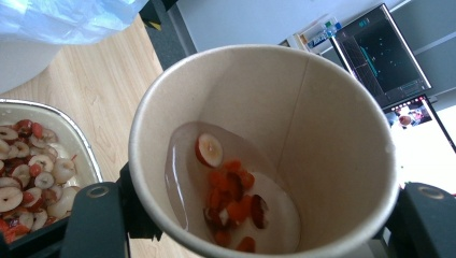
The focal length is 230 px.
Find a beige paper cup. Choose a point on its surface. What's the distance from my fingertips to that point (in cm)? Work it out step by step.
Where the fingertips would meet: at (245, 142), depth ≈ 11.2 cm
Beige paper cup: at (267, 91), depth ≈ 12.2 cm
Ahead = object depth - fingertip depth = 12.2 - 11.2 = 1.0 cm
Right of the fingertips ≈ 1.2 cm
Down from the fingertips ≈ -2.6 cm
Total distance = √(ahead² + right² + down²) = √(1.0² + 1.2² + (-2.6)²) = 3.0 cm
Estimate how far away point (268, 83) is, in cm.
11.8
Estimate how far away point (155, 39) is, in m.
1.515
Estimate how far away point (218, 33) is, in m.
1.582
